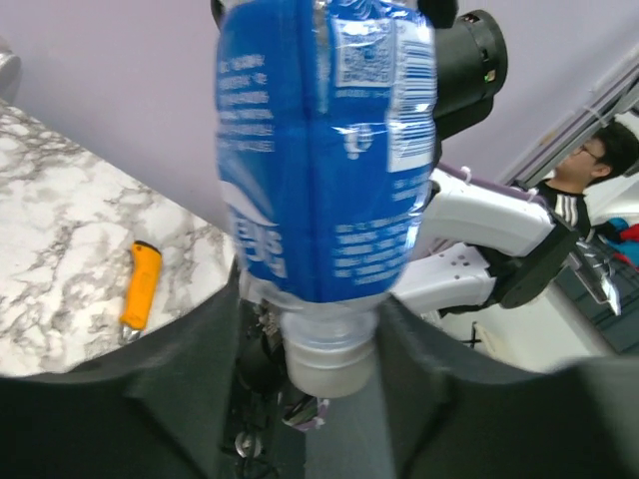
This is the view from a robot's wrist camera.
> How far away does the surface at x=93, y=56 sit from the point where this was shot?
About 55.5 centimetres.
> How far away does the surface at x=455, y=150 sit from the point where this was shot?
About 64.3 centimetres.
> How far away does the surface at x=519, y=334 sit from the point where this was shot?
About 234.5 centimetres.
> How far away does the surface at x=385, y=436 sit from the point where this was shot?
About 56.1 centimetres.
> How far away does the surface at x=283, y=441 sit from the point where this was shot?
About 44.4 centimetres.
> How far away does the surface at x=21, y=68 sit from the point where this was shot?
About 55.6 centimetres.
